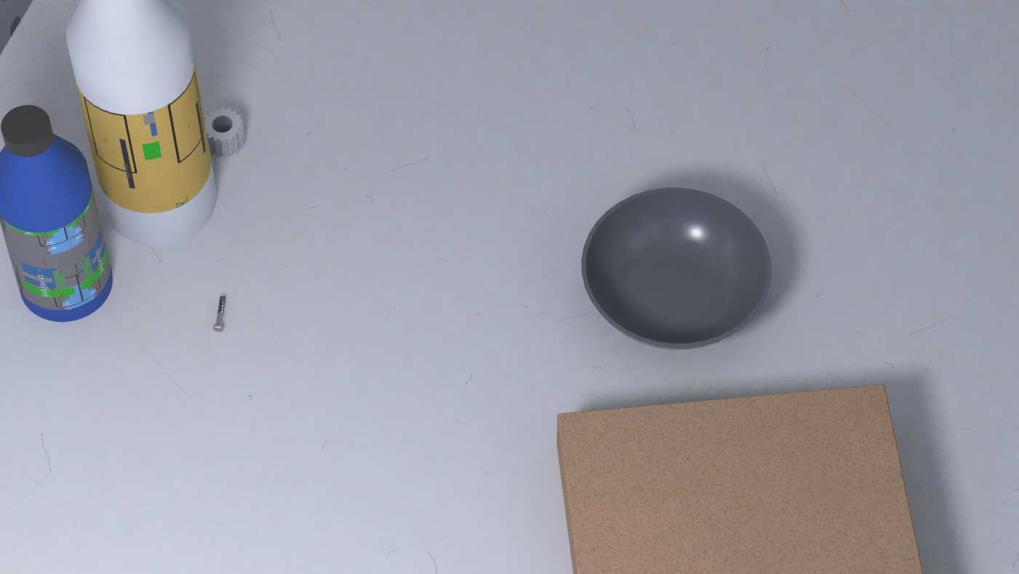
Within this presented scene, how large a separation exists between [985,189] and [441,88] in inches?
14.97

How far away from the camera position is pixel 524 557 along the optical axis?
170.8cm

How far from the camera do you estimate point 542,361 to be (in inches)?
70.25

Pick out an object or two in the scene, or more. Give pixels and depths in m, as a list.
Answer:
- bottle (51, 220): 1.702 m
- gear (225, 132): 1.859 m

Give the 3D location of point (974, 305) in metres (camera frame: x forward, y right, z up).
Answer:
(1.807, 0.307, -0.012)

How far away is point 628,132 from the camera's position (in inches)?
74.11

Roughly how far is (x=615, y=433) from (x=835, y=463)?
13.8 cm

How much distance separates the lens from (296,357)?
5.861 ft

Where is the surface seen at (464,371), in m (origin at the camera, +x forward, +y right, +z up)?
(1.781, -0.029, -0.055)

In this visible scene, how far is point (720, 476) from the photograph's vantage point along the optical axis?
5.552 ft

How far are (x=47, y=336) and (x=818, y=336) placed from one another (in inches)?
19.91

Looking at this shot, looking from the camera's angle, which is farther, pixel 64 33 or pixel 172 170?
pixel 64 33

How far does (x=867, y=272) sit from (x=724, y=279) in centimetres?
9.7

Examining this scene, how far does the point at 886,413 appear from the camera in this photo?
171.6 centimetres

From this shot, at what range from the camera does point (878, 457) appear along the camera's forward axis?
1.700 meters

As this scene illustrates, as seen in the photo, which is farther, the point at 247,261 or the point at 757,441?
the point at 247,261

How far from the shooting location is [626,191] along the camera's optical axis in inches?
73.07

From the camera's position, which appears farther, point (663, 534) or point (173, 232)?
point (173, 232)
